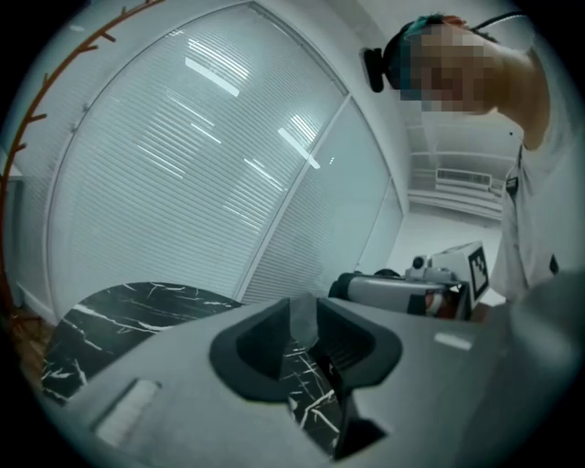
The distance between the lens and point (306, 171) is 89 centimeters.
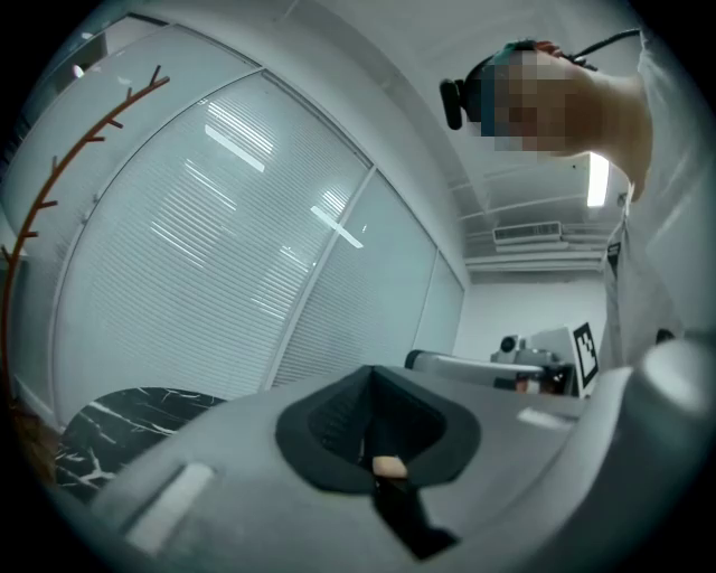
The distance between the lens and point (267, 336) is 83 centimeters.
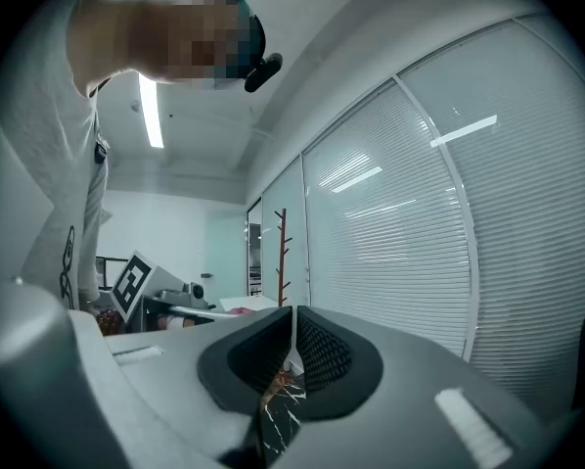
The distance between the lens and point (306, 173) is 150 centimeters.
